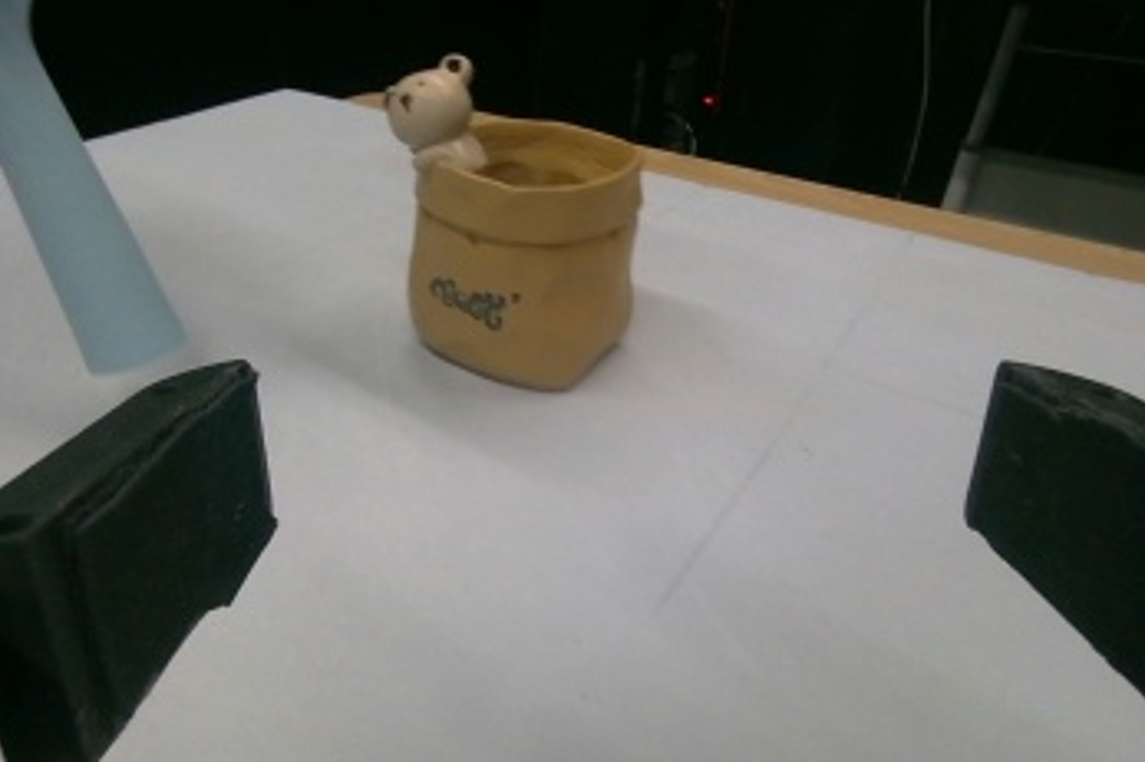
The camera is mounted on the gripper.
The real-world width of the tan sack-shaped pot at pixel (526, 258) is close to 7.5 centimeters.
From the look of it, the tan sack-shaped pot at pixel (526, 258) is 22.9 centimeters from the camera.
The camera sees the brush handle at pixel (64, 202) at a depth of 21.2 centimeters.
